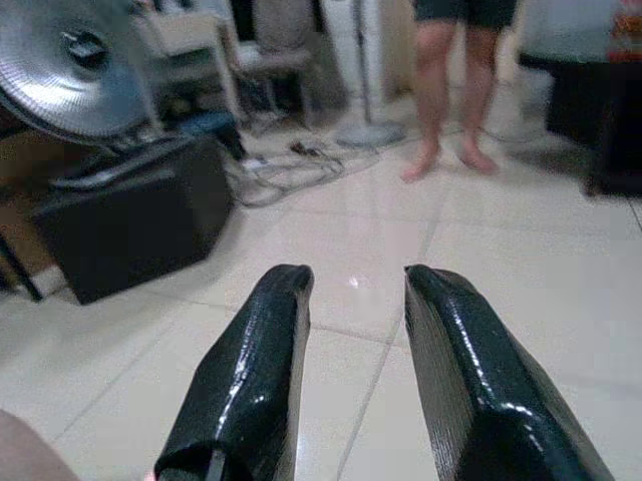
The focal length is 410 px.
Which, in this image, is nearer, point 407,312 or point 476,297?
point 476,297

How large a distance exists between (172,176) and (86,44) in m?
0.374

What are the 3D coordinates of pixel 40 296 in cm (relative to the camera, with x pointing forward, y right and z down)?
(116.3, -80.8, 16.0)

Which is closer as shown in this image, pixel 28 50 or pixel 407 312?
pixel 407 312

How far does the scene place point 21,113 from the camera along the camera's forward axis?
0.945 m

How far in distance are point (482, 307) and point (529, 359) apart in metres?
0.012

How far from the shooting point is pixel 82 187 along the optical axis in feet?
3.312

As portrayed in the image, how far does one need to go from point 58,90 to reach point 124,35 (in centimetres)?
23.1

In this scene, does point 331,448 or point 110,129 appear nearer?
point 331,448

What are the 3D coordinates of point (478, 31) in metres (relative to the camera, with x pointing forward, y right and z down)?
(1.303, 0.497, -0.668)

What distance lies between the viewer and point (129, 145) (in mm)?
1241

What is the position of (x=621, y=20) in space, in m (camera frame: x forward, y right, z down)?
(1.346, 0.980, -0.724)

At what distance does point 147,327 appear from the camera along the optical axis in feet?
3.280

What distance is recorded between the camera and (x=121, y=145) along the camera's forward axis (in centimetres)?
123.0

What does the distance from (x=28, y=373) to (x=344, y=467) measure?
2.489 ft

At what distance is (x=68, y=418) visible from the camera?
0.828 metres

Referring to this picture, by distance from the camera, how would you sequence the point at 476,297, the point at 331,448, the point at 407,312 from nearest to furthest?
1. the point at 476,297
2. the point at 407,312
3. the point at 331,448

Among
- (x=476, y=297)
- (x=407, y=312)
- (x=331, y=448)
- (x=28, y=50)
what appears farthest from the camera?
(x=28, y=50)

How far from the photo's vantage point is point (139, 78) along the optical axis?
1103 mm

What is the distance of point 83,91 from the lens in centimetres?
102.2

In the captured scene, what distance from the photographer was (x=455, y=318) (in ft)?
0.227

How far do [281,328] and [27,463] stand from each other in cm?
42.1

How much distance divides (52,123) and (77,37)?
0.731 feet
